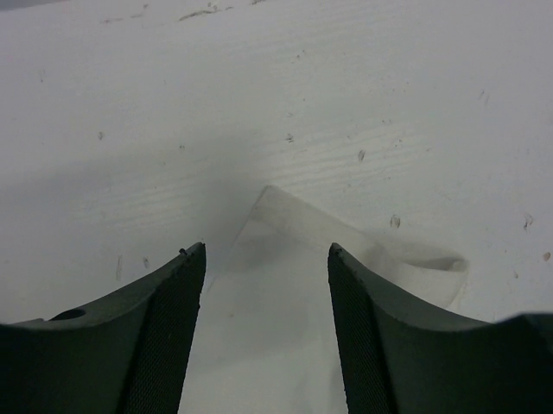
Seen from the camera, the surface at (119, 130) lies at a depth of 18.6 cm.
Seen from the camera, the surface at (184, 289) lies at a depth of 11.3 cm.
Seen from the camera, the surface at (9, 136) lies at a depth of 18.1 cm.
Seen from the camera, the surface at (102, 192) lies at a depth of 18.8 cm.
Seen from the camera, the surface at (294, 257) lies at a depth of 20.2 cm.
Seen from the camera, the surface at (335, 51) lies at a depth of 19.3 cm.
